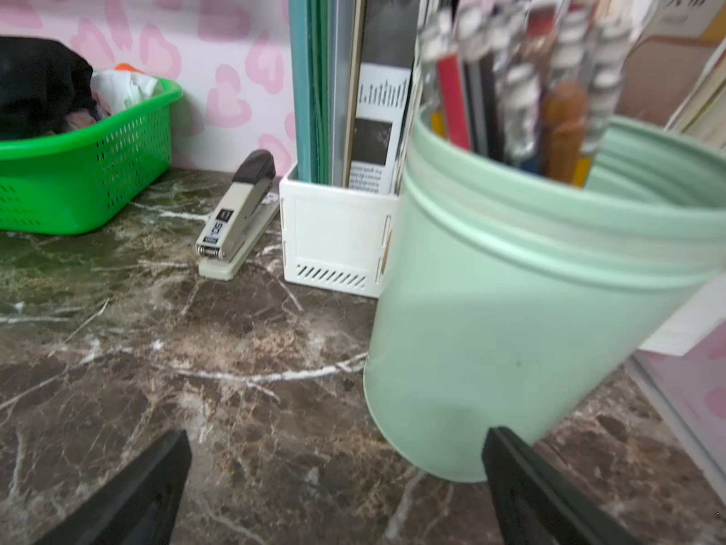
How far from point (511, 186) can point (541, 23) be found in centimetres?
4.4

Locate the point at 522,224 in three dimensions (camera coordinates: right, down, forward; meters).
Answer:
(0.043, -0.012, 0.088)

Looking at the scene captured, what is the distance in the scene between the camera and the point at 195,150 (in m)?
0.451

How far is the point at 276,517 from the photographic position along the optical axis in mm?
149

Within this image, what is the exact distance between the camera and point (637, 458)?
0.667 feet

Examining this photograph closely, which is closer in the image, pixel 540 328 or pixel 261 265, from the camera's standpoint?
pixel 540 328

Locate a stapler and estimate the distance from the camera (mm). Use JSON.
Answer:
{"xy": [237, 218], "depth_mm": 269}

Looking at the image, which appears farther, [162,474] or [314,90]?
[314,90]

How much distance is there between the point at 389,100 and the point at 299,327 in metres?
0.180

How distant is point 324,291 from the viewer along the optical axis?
0.271m

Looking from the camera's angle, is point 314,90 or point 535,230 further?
point 314,90

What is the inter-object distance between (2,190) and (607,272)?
0.405 meters

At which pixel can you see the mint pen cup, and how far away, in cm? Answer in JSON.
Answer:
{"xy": [536, 307], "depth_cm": 10.0}

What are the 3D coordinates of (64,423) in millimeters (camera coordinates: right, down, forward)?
(-176, 83, 162)

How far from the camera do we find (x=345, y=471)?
0.555ft

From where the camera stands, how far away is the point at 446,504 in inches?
6.53

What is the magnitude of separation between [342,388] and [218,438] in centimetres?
8.0

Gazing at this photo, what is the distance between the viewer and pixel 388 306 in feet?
0.500

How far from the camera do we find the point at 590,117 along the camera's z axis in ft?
0.288
